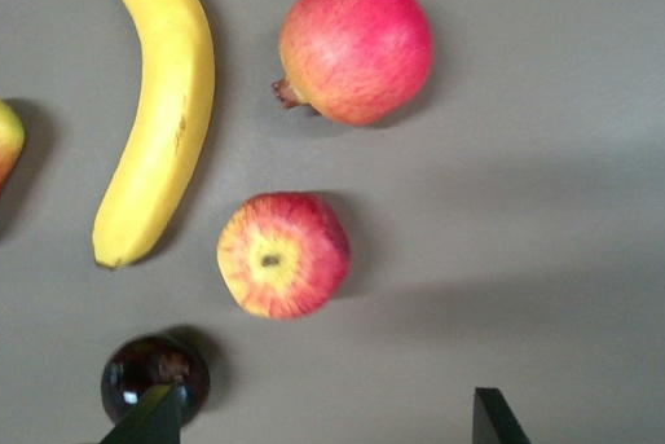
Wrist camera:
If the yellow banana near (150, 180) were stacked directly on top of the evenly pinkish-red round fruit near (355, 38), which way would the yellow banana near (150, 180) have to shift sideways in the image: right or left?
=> right
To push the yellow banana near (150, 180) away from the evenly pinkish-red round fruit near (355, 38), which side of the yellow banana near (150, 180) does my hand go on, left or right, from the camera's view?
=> right
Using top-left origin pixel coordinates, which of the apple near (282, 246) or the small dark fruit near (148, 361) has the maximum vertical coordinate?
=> the small dark fruit
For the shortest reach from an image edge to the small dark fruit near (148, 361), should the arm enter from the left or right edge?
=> left
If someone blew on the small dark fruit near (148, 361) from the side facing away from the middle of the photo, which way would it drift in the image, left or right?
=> right
